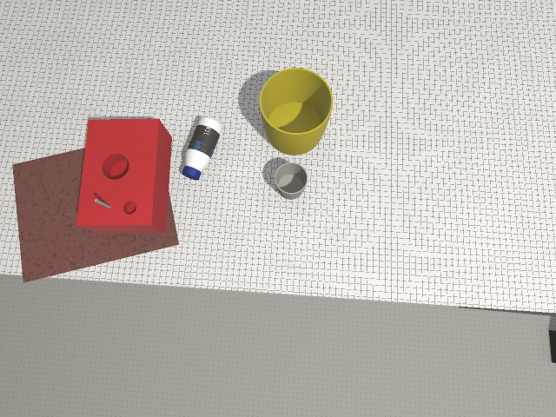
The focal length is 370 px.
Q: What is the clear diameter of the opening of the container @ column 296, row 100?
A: 10.7 cm.
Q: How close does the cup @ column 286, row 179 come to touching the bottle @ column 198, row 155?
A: 11.9 cm.
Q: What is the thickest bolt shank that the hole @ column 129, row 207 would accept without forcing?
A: 2.0 cm.
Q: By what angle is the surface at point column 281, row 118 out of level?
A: 0°.
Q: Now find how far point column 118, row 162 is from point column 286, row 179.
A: 27.8 cm.
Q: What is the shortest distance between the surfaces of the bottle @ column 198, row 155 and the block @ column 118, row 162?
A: 2.7 cm.
